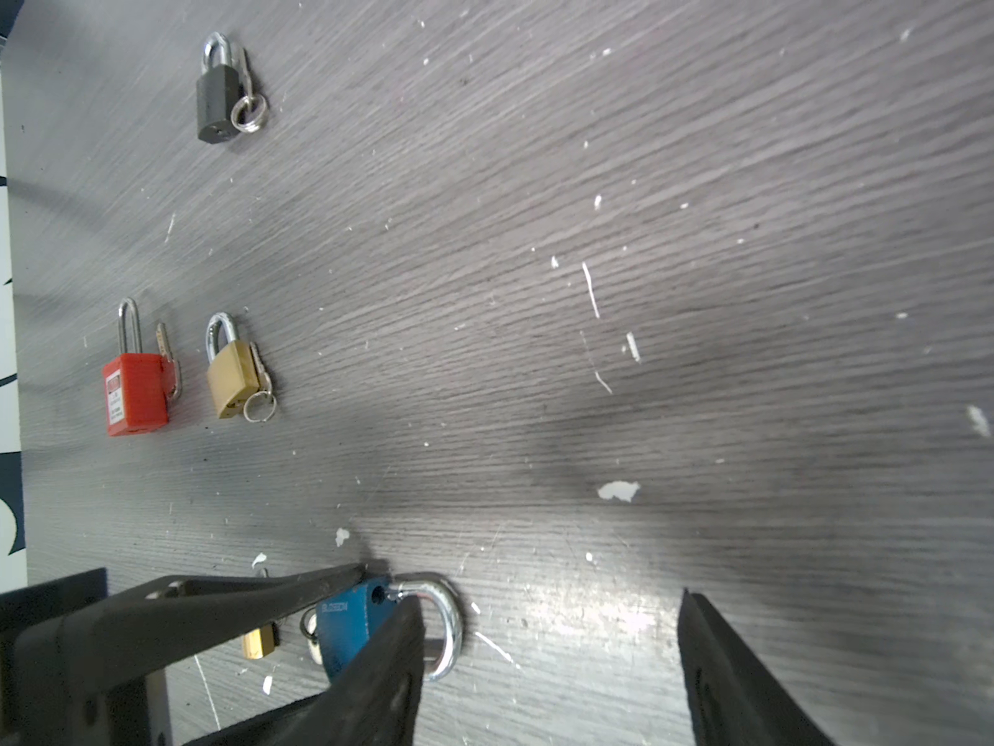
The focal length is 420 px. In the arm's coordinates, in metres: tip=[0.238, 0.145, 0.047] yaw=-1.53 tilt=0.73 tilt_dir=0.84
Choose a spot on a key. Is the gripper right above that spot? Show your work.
Key: pixel (163, 342)
Spot straight below the gripper: (614, 559)
Error right in the image ≈ -0.317 m
Error up in the image ≈ 0.077 m
Image right, in the arm's axes = (cos(yaw), sin(yaw)) = (cos(-1.53), sin(-1.53)) = (0.041, -0.999)
Image up, in the arm's axes = (-sin(yaw), cos(yaw)) = (0.999, 0.041)
Move = error right × image right + error up × image up = -0.317 × (0.041, -0.999) + 0.077 × (0.999, 0.041) = (0.064, 0.320) m
Target = tip + move = (0.238, 0.145) + (0.064, 0.320) = (0.302, 0.465) m
Length of the move = √(0.064² + 0.320²) = 0.326 m
Lined up (within 0.02 m)? 0.326 ≥ 0.02, so no
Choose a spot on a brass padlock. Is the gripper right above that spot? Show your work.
Brass padlock: pixel (233, 378)
Spot straight below the gripper: (614, 559)
Error right in the image ≈ -0.203 m
Error up in the image ≈ 0.053 m
Image right, in the arm's axes = (cos(yaw), sin(yaw)) = (cos(-1.53), sin(-1.53)) = (0.041, -0.999)
Image up, in the arm's axes = (-sin(yaw), cos(yaw)) = (0.999, 0.041)
Move = error right × image right + error up × image up = -0.203 × (0.041, -0.999) + 0.053 × (0.999, 0.041) = (0.045, 0.205) m
Target = tip + move = (0.238, 0.145) + (0.045, 0.205) = (0.283, 0.350) m
Length of the move = √(0.045² + 0.205²) = 0.210 m
Lined up (within 0.02 m)? 0.210 ≥ 0.02, so no
